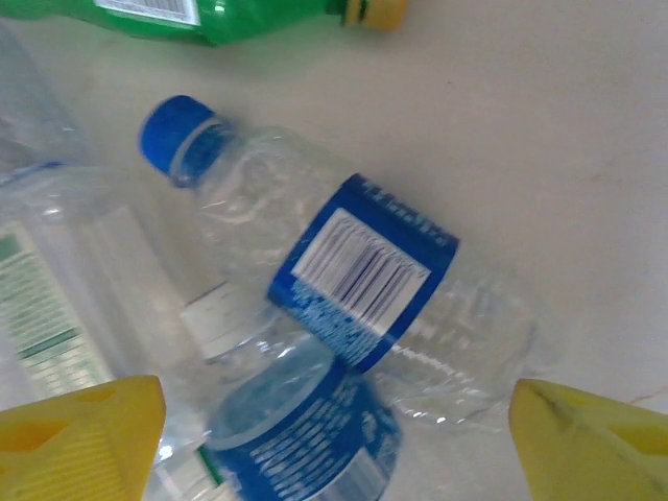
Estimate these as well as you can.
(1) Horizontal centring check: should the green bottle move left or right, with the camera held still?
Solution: right
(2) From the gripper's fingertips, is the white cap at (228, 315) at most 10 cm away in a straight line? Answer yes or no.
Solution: yes
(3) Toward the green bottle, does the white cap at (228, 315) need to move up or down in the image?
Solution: up
